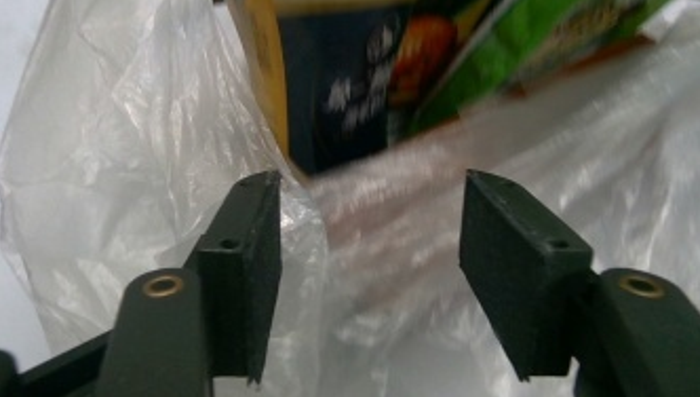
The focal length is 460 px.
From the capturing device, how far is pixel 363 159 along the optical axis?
168 millimetres

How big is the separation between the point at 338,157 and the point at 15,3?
11.25 inches

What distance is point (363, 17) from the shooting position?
115 millimetres

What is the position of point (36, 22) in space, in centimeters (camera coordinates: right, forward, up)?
(-20.5, 28.3, 11.5)

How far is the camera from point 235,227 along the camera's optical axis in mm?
78

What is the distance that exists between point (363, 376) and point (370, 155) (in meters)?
0.08

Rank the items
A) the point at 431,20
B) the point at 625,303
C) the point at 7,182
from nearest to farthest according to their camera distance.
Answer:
the point at 625,303
the point at 431,20
the point at 7,182

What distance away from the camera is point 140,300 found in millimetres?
63

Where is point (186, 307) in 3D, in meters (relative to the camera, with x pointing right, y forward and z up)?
(-0.022, 0.062, -0.015)

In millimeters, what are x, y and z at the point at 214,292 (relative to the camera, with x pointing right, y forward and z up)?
(-22, 72, -15)

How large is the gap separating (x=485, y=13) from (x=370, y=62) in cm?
4.8

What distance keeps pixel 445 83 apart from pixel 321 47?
0.07 metres

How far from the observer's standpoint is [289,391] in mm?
156

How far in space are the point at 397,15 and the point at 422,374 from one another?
0.12 m

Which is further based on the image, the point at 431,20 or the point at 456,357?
the point at 456,357

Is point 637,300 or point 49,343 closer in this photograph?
point 637,300

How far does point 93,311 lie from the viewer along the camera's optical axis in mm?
173

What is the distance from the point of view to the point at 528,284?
3.03 inches

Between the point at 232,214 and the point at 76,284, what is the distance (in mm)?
134

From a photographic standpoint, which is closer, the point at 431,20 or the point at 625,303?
the point at 625,303

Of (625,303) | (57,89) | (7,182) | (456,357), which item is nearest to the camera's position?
(625,303)

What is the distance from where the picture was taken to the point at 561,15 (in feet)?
0.48

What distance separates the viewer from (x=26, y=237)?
0.619 ft
